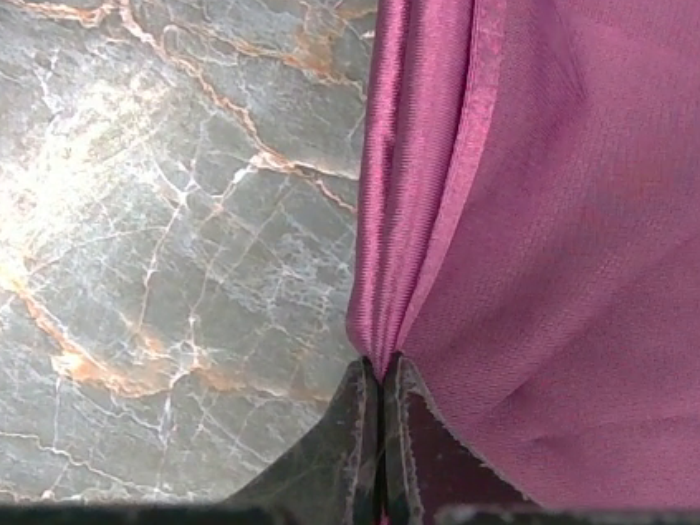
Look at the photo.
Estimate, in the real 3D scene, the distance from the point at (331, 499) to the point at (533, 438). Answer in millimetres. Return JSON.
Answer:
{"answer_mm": 117}
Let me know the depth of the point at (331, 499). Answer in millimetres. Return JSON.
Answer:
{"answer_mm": 78}
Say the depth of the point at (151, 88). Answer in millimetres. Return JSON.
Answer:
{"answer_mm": 170}
